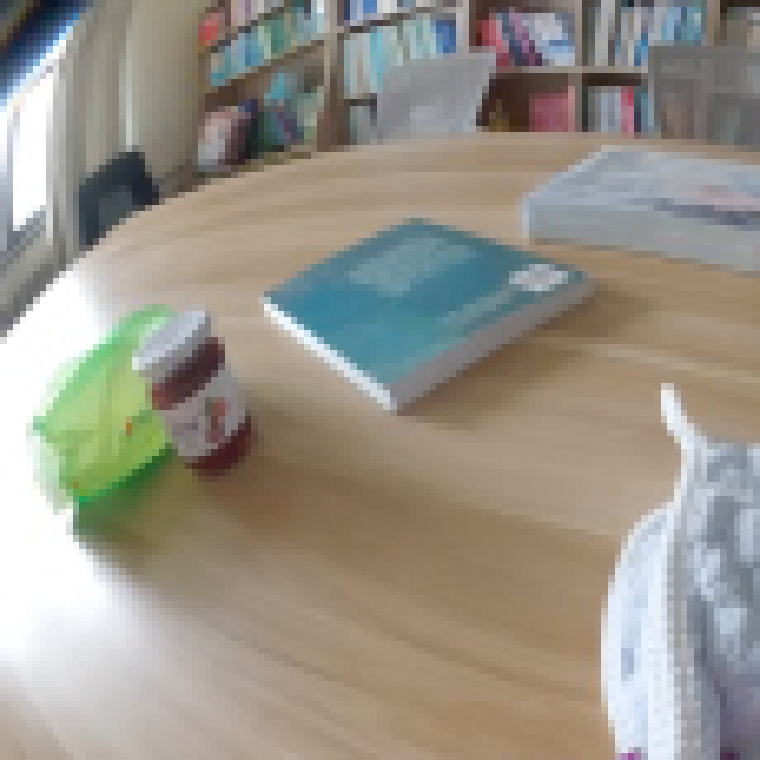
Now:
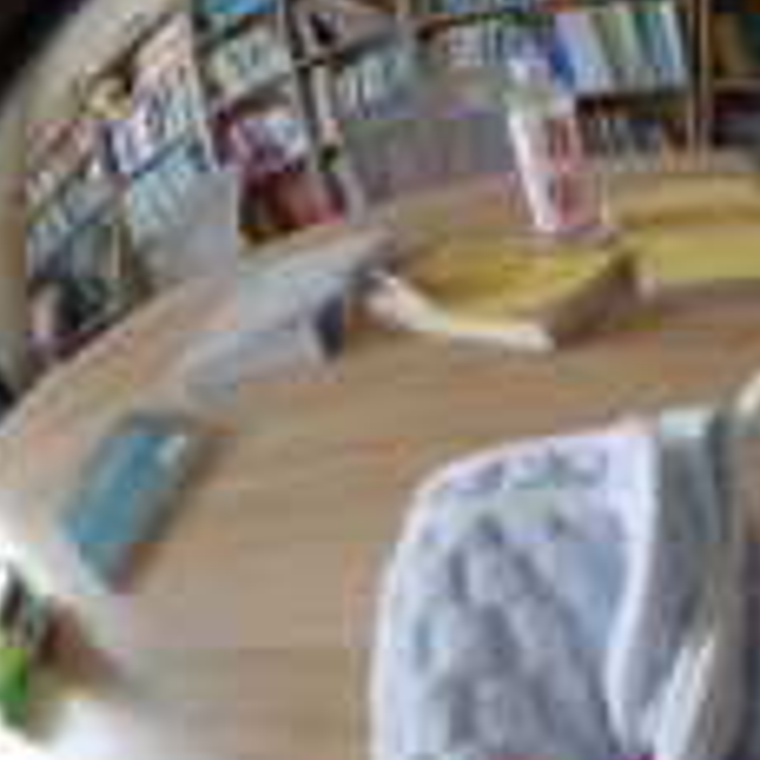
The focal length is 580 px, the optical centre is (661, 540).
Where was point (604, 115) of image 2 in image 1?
out of view
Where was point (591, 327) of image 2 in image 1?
out of view
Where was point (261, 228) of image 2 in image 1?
[496, 124]
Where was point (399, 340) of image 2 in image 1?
out of view
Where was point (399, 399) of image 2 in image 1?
out of view
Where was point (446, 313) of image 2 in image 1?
out of view
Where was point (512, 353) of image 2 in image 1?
out of view
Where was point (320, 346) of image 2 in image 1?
out of view
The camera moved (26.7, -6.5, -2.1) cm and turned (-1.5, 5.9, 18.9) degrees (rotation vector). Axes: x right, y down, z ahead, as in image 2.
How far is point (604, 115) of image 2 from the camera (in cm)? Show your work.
Match in image 1: out of view, so can't triangulate
Depth ≈ 139.3 cm
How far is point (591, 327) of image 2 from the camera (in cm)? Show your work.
Match in image 1: out of view, so can't triangulate
Depth ≈ 43.8 cm
